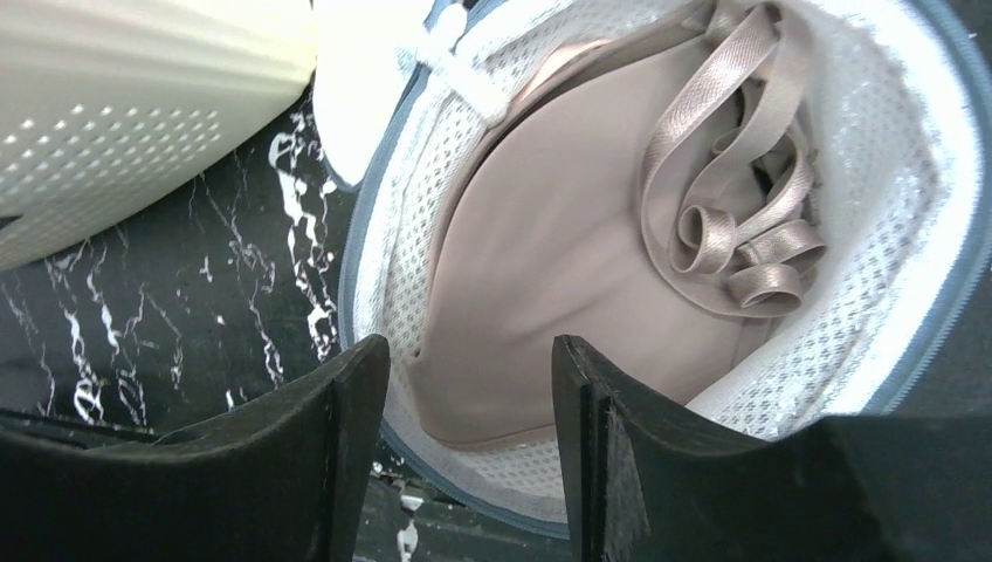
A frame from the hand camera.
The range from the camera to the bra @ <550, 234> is 0.17 m.
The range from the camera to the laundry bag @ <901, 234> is 0.13 m.
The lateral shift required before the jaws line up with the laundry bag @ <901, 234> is 0.12 m to the right.
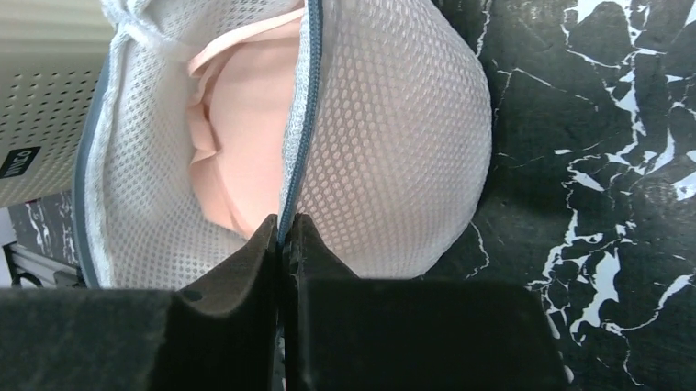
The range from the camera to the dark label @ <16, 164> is 0.32 m.
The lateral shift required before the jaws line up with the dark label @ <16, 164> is 0.22 m to the left.
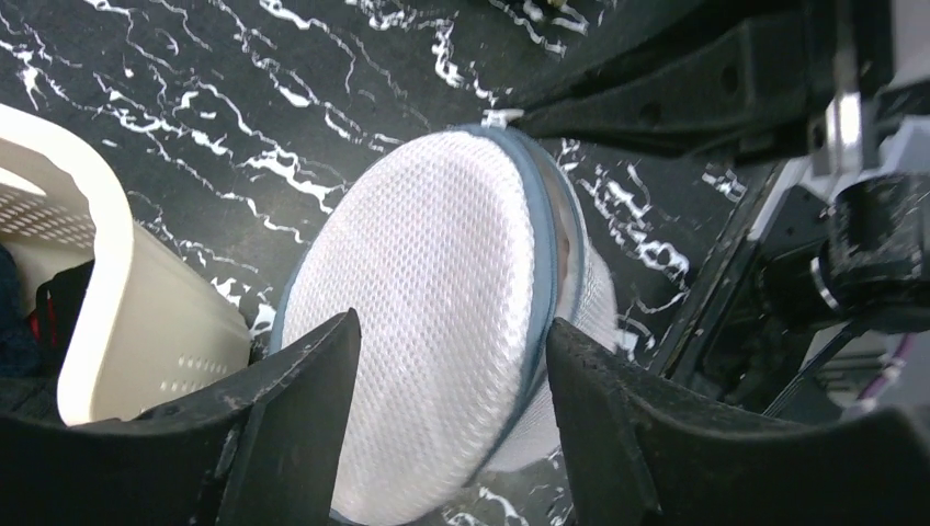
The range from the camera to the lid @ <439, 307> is 0.16 m.
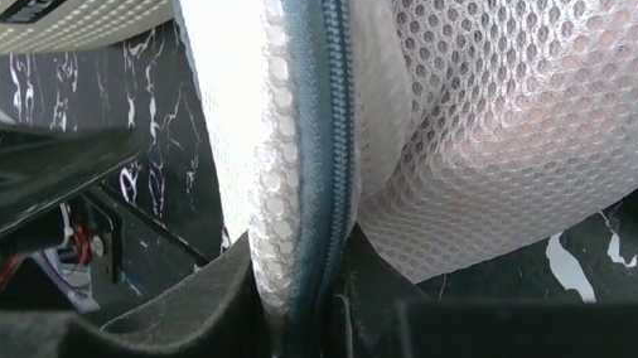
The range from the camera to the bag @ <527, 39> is 0.13 m.
